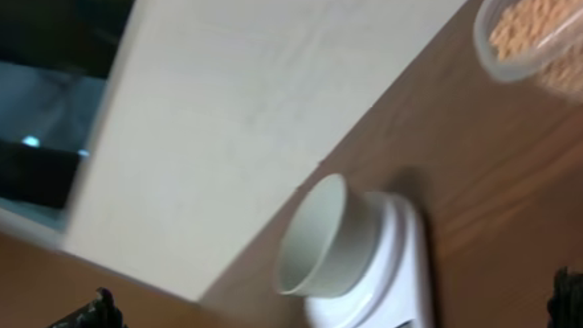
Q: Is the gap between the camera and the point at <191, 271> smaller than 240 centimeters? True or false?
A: True.
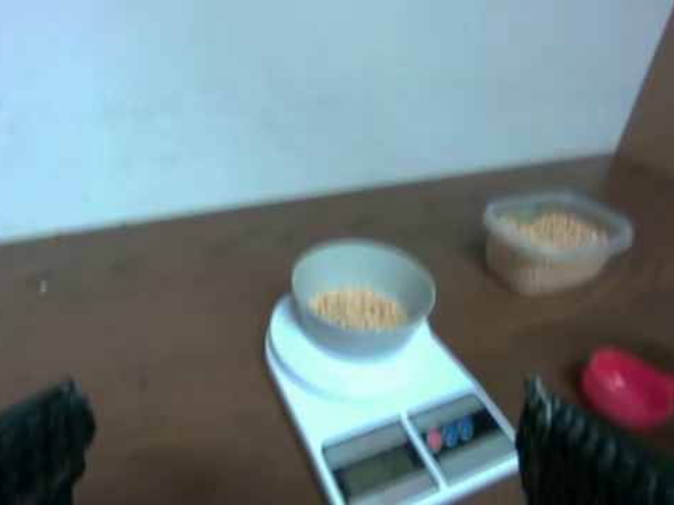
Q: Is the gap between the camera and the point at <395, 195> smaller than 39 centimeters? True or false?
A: False.
